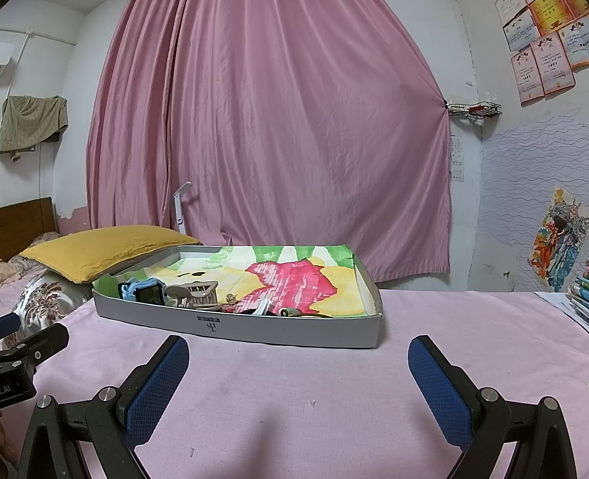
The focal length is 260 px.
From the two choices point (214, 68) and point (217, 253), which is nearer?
point (217, 253)

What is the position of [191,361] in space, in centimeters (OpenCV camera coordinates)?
(-9.4, 10.9, 20.5)

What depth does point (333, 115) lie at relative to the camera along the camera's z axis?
1.248 m

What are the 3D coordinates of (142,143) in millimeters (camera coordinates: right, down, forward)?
(-966, -636, 1398)

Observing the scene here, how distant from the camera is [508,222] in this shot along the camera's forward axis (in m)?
0.984

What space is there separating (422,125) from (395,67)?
1.194ft

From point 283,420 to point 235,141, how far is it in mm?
1440

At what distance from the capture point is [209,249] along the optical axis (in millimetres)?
493

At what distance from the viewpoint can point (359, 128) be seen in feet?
4.074

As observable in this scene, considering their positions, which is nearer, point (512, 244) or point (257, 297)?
point (257, 297)

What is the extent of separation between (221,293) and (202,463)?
253 mm

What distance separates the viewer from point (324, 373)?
0.655ft

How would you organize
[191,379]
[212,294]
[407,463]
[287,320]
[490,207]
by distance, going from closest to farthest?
1. [407,463]
2. [191,379]
3. [287,320]
4. [212,294]
5. [490,207]

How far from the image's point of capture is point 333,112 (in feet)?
4.081

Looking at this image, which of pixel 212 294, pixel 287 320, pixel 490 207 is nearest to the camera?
pixel 287 320

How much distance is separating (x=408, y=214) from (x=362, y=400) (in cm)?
130.1

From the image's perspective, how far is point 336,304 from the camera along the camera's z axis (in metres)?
0.324

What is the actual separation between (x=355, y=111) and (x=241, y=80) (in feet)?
2.213

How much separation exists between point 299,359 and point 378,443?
110 mm

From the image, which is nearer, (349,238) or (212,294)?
(212,294)

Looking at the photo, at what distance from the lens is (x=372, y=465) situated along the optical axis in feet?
0.353

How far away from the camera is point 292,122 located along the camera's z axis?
4.228ft

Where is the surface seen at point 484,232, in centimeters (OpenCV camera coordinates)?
(107.9, -6.5, 120.1)
